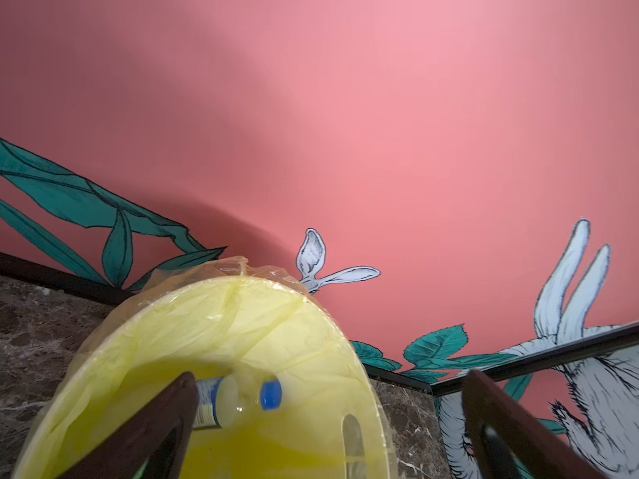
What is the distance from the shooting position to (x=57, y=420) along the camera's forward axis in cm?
15.0

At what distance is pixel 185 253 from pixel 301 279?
188 mm

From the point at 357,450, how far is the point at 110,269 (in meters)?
0.43

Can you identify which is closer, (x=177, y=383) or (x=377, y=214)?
(x=177, y=383)

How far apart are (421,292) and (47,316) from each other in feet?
1.94

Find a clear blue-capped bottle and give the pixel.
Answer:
[238,398]

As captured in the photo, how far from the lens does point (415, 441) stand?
2.309 feet

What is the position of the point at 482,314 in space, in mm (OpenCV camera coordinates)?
(357, 153, 582)

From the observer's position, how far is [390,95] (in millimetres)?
261

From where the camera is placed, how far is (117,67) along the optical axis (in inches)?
9.34

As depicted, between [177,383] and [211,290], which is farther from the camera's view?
[211,290]

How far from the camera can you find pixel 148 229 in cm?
37.8

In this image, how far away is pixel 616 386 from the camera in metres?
0.60

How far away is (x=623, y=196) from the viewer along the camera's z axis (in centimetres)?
36.2

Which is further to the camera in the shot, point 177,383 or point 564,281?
point 564,281

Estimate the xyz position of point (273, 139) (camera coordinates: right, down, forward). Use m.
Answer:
(-0.049, -0.101, 0.290)

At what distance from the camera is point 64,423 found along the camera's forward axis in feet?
0.54

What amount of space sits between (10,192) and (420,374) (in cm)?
95.9
